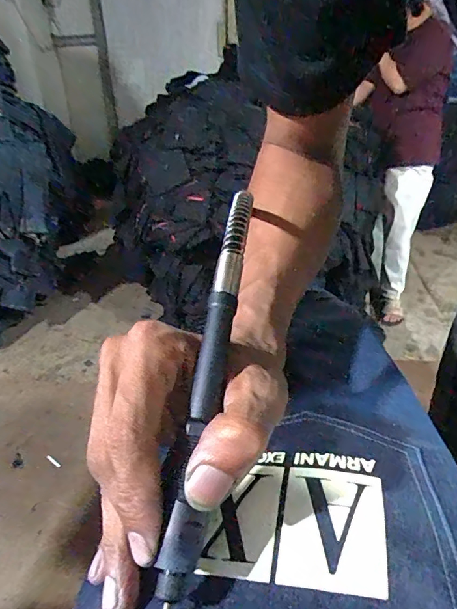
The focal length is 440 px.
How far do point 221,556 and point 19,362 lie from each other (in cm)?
219.9

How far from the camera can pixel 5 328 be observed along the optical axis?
2.26 metres

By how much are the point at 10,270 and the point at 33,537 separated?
130.9 cm

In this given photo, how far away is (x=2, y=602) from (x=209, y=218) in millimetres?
1506

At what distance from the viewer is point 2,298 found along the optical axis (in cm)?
215.4

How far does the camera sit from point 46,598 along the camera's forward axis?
3.423ft

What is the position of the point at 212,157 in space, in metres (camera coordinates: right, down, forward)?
(-0.065, -0.593, 1.903)

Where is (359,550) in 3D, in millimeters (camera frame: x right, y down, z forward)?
(55, 103, 171)

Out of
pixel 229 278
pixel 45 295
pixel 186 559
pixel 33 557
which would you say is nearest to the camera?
pixel 186 559

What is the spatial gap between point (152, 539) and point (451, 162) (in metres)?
2.88

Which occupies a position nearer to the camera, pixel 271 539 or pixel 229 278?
pixel 271 539

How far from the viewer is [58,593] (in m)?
1.05

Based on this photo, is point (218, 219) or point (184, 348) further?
point (218, 219)

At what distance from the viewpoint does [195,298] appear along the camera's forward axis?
6.621 feet

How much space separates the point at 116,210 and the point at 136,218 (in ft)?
0.37

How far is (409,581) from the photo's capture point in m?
0.16

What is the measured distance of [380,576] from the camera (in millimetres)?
161

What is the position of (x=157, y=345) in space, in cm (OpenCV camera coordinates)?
(-3.1, 1.8, 18.8)

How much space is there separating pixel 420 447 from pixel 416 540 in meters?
0.06

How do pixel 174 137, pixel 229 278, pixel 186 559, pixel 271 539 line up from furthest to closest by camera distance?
pixel 174 137 → pixel 229 278 → pixel 271 539 → pixel 186 559

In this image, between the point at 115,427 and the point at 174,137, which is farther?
the point at 174,137

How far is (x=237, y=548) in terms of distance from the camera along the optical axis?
180 millimetres

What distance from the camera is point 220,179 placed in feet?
6.33
